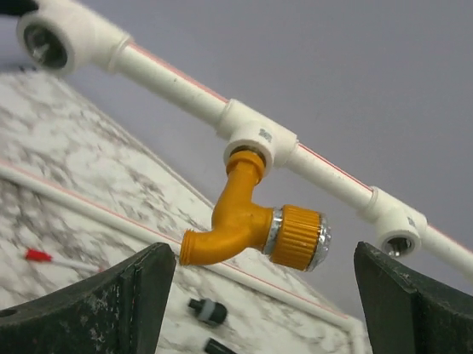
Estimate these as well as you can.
Prompt: Is the mustard-orange faucet at (292, 234) inside 8 cm of the manipulator's finger tips?
Response: Yes.

